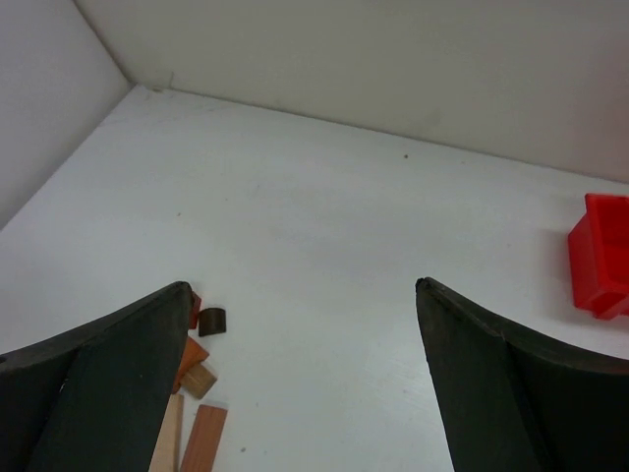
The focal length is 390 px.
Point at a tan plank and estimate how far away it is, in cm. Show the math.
Location: (200, 456)
Endpoints: (190, 437), (218, 445)
Apparent span = √((218 - 190)² + (445 - 437)²) = 29 px
Real span ≈ 3.3 cm
Distance from the camera = focal length · real span / apparent span = 390 · 3.3 / 29 = 44.4 cm
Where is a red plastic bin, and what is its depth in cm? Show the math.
Location: (600, 238)
Endpoints: (598, 195), (598, 318)
Apparent span = 318 - 195 = 123 px
Real span ≈ 13.6 cm
Distance from the camera = focal length · real span / apparent span = 390 · 13.6 / 123 = 43.1 cm
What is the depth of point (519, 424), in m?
0.074
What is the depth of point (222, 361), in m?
0.461
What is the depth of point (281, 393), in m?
0.433
